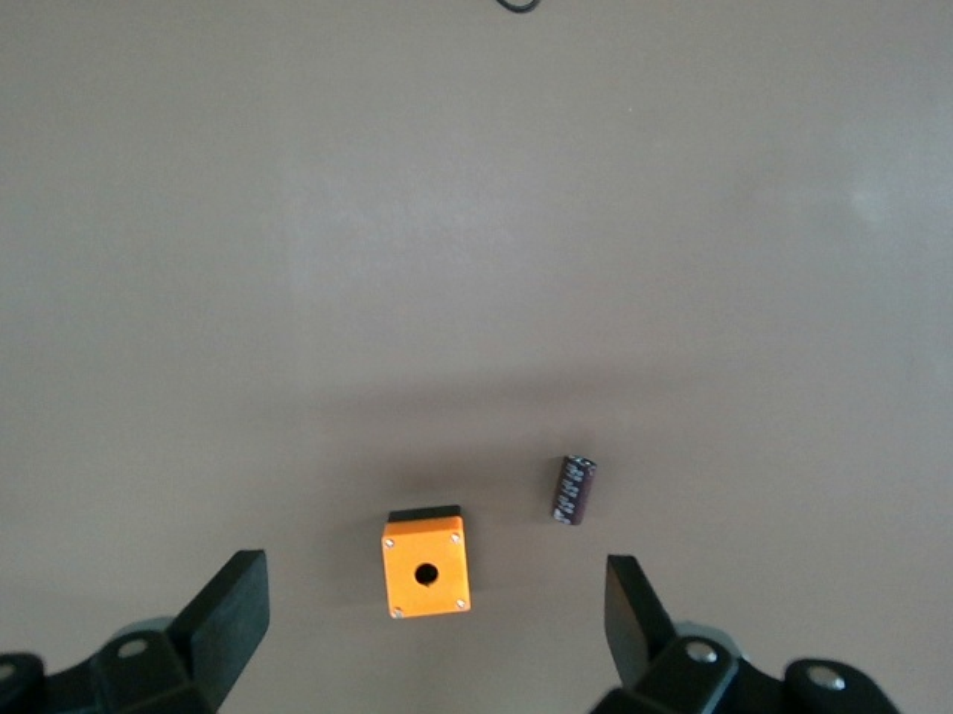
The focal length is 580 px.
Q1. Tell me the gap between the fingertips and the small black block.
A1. 411 mm

